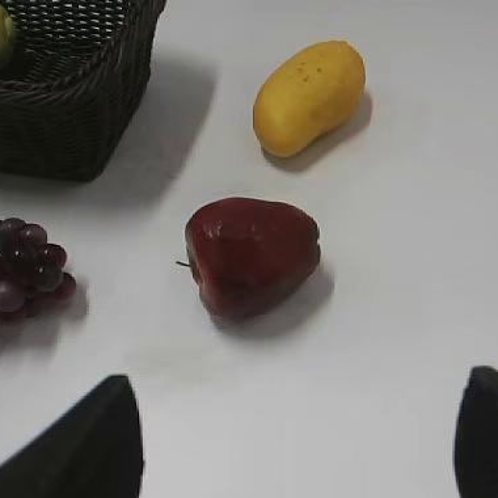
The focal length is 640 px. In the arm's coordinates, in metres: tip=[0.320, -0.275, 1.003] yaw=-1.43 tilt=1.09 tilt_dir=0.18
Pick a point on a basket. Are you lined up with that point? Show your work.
Basket: pixel (33, 125)
Spot straight below the gripper: below the picture
Error right in the picture ≈ -0.180 m
Error up in the picture ≈ 0.290 m
Picture right, in the arm's axes = (cos(yaw), sin(yaw)) = (cos(-1.43), sin(-1.43)) = (0.140, -0.990)
Picture up, in the arm's axes = (-sin(yaw), cos(yaw)) = (0.990, 0.140)
Move = error right · picture right + error up · picture up = -0.180 · (0.140, -0.990) + 0.290 · (0.990, 0.140) = (0.262, 0.219) m
Target = tip + move = (0.320, -0.275) + (0.262, 0.219) = (0.582, -0.056) m
Length of the move = √(0.262² + 0.219²) = 0.341 m
Lined up (within 0.02 m)? 0.341 ≥ 0.02, so no
